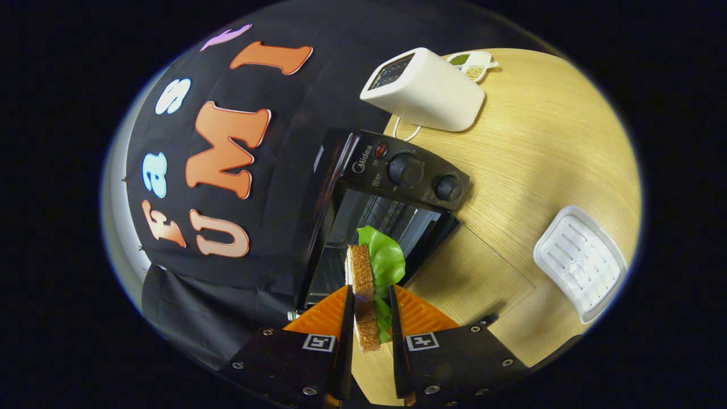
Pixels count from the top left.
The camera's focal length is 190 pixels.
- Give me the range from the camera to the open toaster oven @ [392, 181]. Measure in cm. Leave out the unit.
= 17.4
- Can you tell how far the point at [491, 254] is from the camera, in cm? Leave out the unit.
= 20.9
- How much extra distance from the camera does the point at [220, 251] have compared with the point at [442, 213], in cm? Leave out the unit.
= 41.9
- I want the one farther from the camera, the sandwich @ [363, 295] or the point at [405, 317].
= sandwich @ [363, 295]
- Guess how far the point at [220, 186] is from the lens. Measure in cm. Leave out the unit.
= 50.6
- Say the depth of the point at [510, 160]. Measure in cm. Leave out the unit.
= 20.2
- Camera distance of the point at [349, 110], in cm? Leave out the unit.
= 50.1
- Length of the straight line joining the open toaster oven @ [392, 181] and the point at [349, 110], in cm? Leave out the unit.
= 47.4
